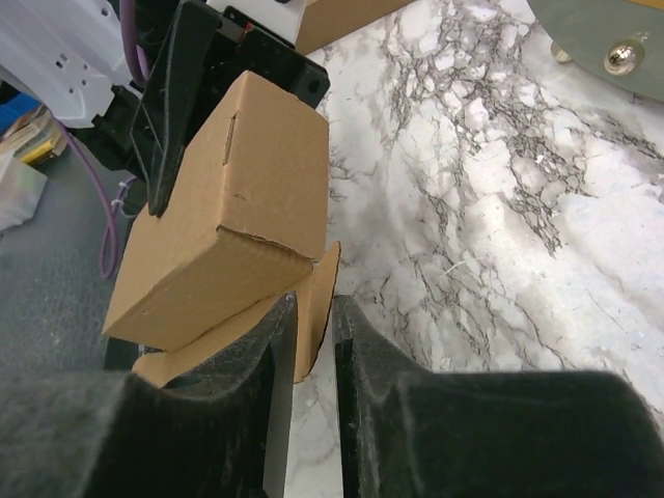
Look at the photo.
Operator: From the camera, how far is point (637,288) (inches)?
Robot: 10.9 inches
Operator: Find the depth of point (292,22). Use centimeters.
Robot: 25.9 centimeters
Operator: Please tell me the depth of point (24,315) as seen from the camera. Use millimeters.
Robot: 645 millimeters
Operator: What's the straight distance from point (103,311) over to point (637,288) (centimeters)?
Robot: 59.0 centimeters
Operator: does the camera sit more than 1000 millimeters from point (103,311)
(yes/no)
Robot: no
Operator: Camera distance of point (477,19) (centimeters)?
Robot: 45.4 centimeters
